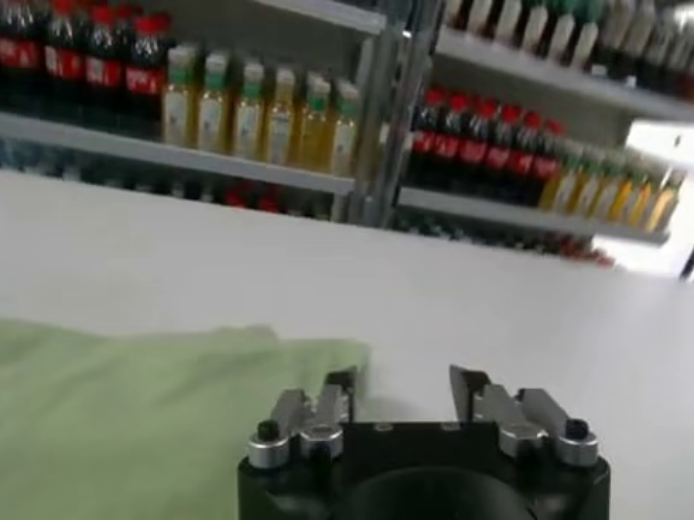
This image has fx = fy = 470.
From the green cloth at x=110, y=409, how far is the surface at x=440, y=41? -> Just about 102.7 centimetres.
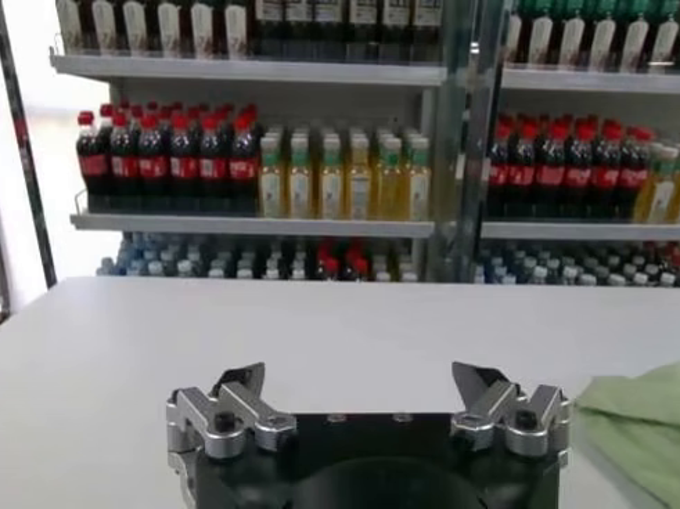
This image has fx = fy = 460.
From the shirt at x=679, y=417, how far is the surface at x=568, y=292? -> Just about 30.1 centimetres.
